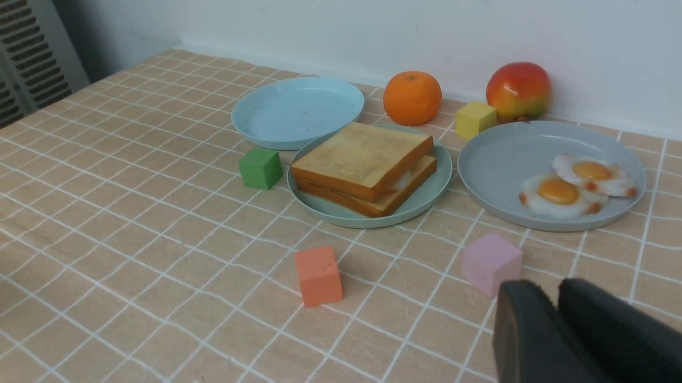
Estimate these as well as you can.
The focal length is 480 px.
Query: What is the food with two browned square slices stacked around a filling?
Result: A sandwich
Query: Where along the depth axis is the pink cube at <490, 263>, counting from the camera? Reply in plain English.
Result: Along the camera's viewing axis, the pink cube at <490, 263> is 15.6 inches out.
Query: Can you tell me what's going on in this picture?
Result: A tan surface with grid lines holds plates, a sandwich, fried eggs, fruit and small colored blocks, with dark gripper fingers at the lower right.
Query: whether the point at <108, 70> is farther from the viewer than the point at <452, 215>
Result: yes
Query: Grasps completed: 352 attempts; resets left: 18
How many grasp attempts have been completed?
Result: 352 grasp attempts have been completed.
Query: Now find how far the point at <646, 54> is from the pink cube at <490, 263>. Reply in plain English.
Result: A string stretched from the pink cube at <490, 263> to the point at <646, 54> would measure 13.5 inches.
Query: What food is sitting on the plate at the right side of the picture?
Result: Two fried eggs
